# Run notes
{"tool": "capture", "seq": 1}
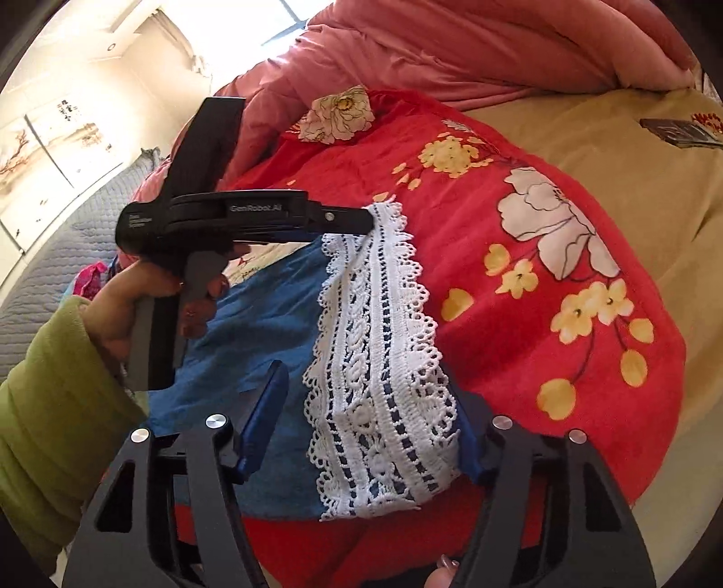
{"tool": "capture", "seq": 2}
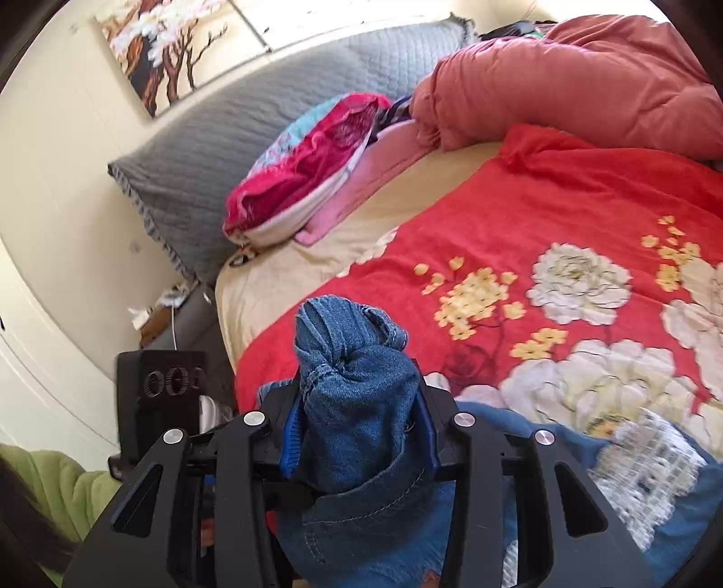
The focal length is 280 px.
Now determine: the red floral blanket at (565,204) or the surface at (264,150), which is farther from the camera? the surface at (264,150)
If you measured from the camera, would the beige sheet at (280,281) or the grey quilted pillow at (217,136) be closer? the beige sheet
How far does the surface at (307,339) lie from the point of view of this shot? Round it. 0.11 m
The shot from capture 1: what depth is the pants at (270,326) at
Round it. 0.20 m
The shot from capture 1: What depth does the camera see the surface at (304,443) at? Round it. 0.12 m
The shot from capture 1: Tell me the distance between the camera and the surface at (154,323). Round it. 0.15 m
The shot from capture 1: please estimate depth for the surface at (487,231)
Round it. 0.15 m
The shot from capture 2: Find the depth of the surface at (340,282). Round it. 0.40 m
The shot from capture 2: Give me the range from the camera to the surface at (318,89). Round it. 0.87 m
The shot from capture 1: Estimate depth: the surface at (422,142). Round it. 0.28 m
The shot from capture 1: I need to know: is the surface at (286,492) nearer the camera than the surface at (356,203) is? yes
